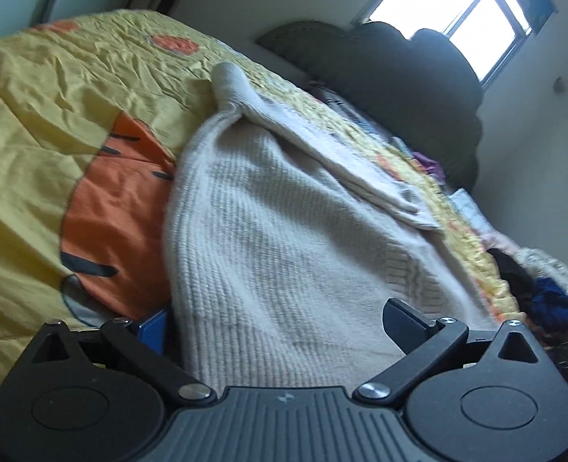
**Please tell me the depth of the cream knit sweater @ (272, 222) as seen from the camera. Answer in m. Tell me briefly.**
The camera sees the cream knit sweater @ (272, 222) at a depth of 0.230 m.

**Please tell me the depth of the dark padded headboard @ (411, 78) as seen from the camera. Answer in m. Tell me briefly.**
The camera sees the dark padded headboard @ (411, 78) at a depth of 1.591 m.

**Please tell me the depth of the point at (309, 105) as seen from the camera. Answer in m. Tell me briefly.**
The camera sees the point at (309, 105) at a depth of 0.727 m.

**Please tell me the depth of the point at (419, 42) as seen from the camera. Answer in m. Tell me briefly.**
The camera sees the point at (419, 42) at a depth of 1.434 m.

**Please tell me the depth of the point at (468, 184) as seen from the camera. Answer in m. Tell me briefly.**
The camera sees the point at (468, 184) at a depth of 2.275 m.

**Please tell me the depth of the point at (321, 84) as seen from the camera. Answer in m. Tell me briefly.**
The camera sees the point at (321, 84) at a depth of 1.508 m.

